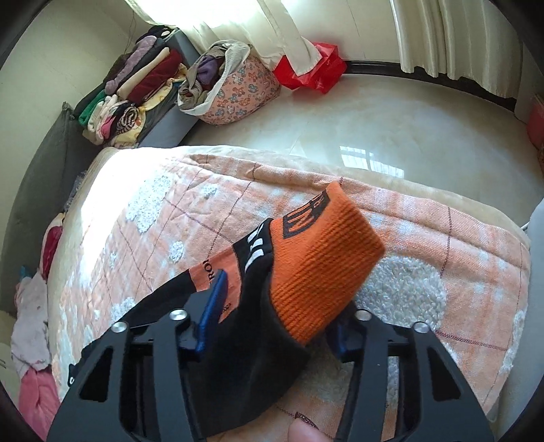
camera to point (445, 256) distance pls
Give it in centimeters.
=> about 8.1 cm
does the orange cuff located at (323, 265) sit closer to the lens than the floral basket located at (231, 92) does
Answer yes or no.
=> yes
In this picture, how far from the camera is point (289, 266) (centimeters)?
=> about 8.2 cm
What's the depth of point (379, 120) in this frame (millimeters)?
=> about 750 mm
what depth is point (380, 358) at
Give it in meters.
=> about 0.052 m
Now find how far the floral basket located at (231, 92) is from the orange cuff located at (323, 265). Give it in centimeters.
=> about 120.3 cm
